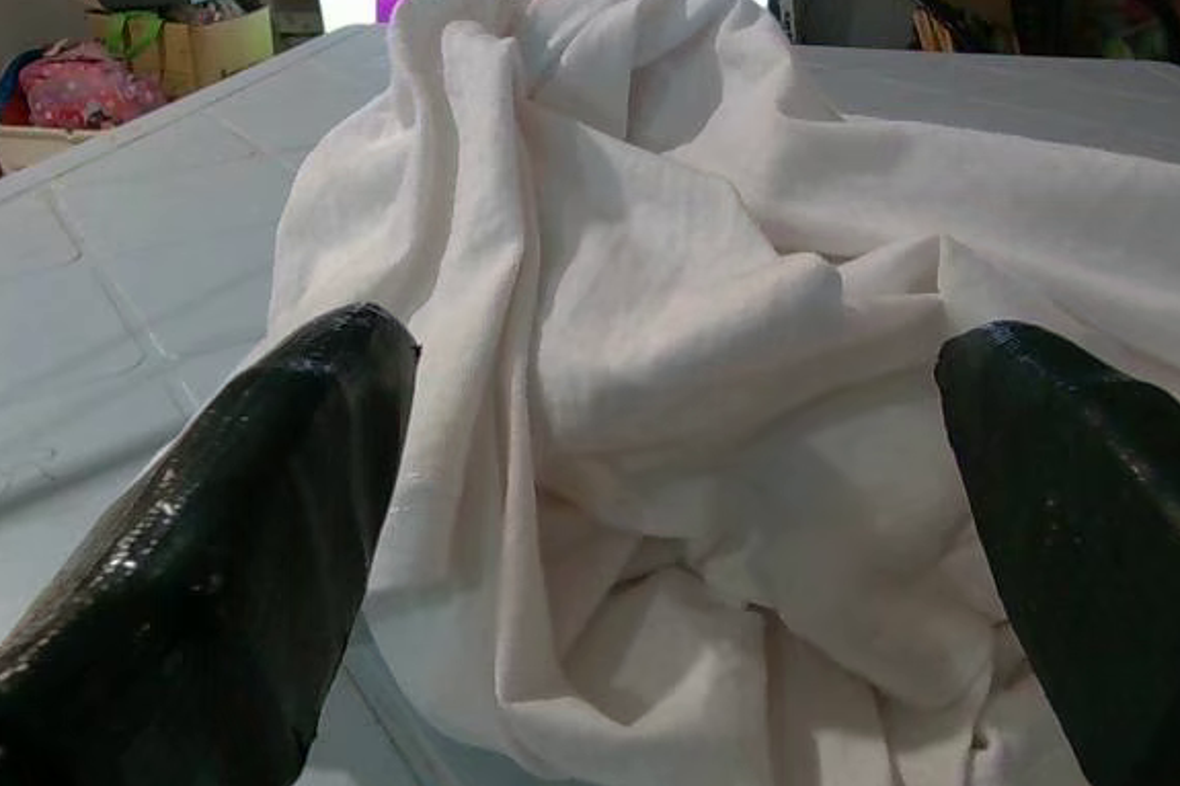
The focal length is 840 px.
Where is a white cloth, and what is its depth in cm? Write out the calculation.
Pixel: (680, 567)
Edges: (606, 785), (856, 121)
Size in the image = √((856 - 606)² + (785 - 121)²) = 710 px
Physical size ≈ 14.3 cm
Depth = focal length · physical size / size in the image = 840 · 14.3 / 710 = 16.9 cm
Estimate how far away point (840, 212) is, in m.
0.182
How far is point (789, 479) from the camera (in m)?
0.152
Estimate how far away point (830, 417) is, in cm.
15.2
